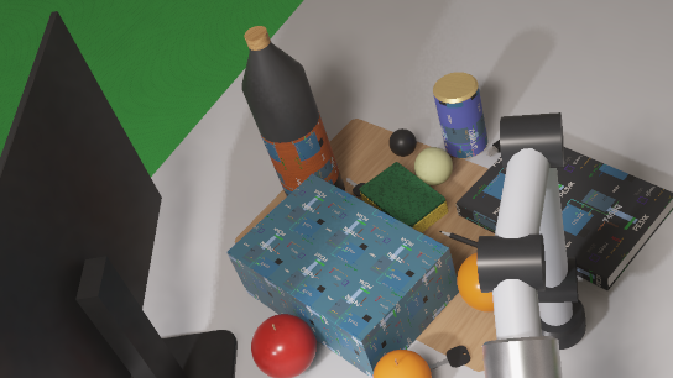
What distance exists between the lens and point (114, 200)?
3.803 ft

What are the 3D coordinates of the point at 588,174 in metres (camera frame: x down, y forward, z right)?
(-0.020, 1.294, 0.352)

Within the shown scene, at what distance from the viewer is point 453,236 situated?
4.268 feet

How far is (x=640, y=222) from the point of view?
1215mm

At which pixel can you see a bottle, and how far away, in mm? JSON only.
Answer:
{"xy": [286, 114], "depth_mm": 1258}

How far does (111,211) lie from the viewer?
3.761 feet

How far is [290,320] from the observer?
3.903 ft

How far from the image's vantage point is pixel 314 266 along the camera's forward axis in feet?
3.972

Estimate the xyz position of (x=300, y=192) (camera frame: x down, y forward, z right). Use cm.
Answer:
(0.4, 131.0, -5.1)

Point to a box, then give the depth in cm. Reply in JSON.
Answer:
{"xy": [345, 272], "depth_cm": 119.1}

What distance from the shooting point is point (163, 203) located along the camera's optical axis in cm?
150.2

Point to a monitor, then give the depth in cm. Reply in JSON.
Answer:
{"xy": [71, 316], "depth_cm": 100.0}

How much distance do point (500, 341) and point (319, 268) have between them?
0.422 meters

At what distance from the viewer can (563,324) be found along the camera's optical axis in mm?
1128

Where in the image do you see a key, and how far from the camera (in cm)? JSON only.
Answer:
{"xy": [454, 357], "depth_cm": 117.3}

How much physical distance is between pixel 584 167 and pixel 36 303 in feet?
2.474

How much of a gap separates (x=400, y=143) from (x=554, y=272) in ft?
1.398

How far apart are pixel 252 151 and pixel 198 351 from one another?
0.388 m
